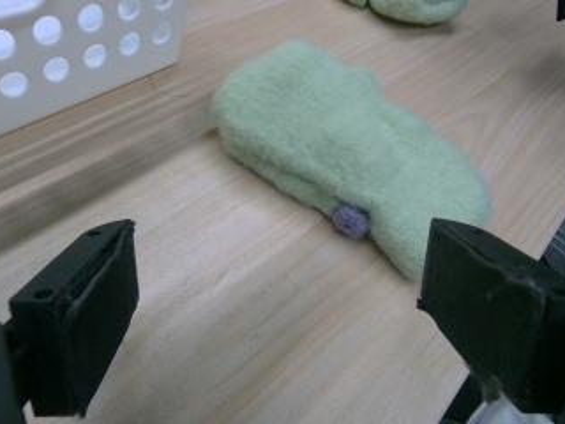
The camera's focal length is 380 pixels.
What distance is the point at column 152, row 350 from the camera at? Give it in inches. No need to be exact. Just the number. 4
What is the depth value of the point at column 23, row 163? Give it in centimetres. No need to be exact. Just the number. 13
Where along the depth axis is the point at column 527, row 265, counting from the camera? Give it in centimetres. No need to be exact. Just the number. 7
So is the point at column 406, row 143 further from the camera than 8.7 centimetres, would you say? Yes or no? Yes
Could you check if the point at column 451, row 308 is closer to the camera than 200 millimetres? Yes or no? Yes
